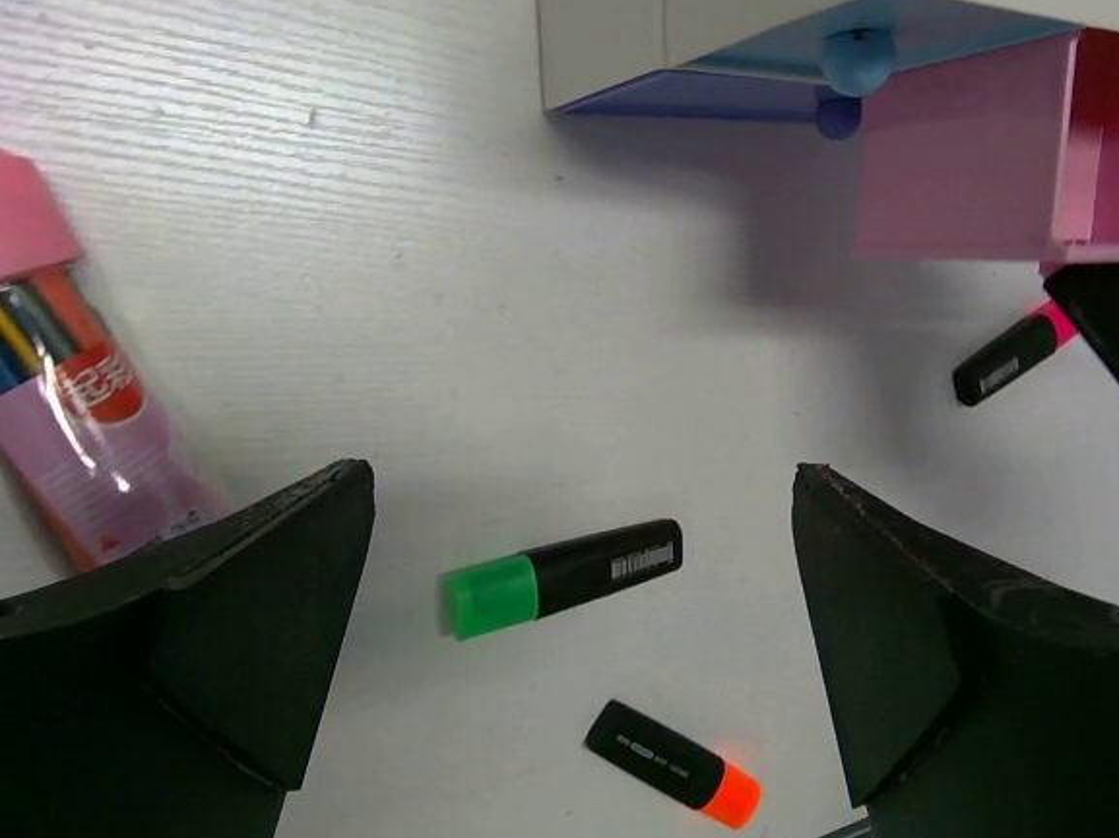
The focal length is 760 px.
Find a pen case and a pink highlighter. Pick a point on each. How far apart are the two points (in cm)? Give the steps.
Pen case: at (88, 443), depth ≈ 19.4 cm
Pink highlighter: at (1011, 355), depth ≈ 43.1 cm
Offset in the image plane ≈ 36.6 cm
Depth offset = 43.1 - 19.4 = 23.7 cm
Straight-line distance = √(offset in the image plane² + depth offset²) = √(36.6² + 23.7²) = 43.6 cm
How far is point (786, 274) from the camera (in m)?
0.357
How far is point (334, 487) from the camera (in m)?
0.130
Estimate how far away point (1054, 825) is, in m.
0.066
